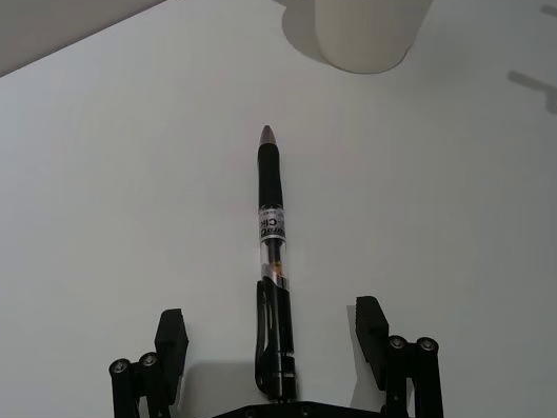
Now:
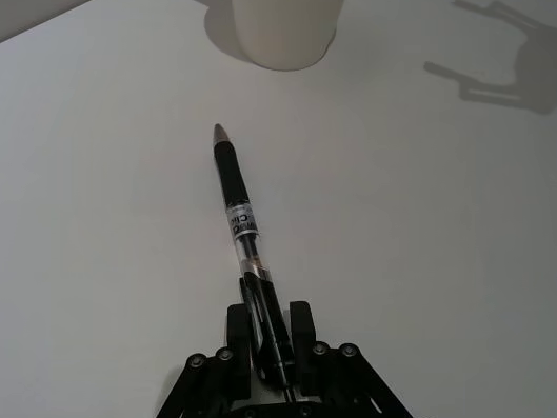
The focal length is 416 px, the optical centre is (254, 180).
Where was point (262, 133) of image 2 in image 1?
[337, 135]
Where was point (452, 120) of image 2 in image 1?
[537, 133]
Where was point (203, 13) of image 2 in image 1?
[281, 12]
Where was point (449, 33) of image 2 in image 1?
[537, 41]
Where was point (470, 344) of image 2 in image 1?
[551, 373]
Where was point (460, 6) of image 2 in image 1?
[551, 13]
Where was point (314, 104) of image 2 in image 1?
[390, 109]
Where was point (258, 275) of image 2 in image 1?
moved
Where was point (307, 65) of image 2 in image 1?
[385, 69]
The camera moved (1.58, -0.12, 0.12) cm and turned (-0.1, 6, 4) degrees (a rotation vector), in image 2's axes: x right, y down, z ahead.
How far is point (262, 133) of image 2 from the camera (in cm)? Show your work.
Match in image 1: (337, 135)
Lens distortion: small
Without the rotation = (337, 135) rotated by (0.1, -6, -4) degrees = (289, 131)
Disparity in x = 289 − 262 = 27 px
Pixels from centre = 289 − 254 = 35 px
Depth = (focal length × move right − pixels from centre × move ahead) / disparity = (416 × 1.58 − 35 × 0.12) / 27 = (657.28 − 4.2) / 27 = 653.08 / 27 = 24.2 cm
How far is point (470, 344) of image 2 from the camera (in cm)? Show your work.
Match in image 1: (551, 373)
Lens distortion: small
Without the rotation = (551, 373) rotated by (0.1, -6, -4) degrees = (501, 341)
Disparity in x = 501 − 470 = 31 px
Pixels from centre = 501 − 254 = 247 px
Depth = (focal length × move right − pixels from centre × move ahead) / disparity = (416 × 1.58 − 247 × 0.12) / 31 = (657.28 − 29.64) / 31 = 627.64 / 31 = 20.2 cm
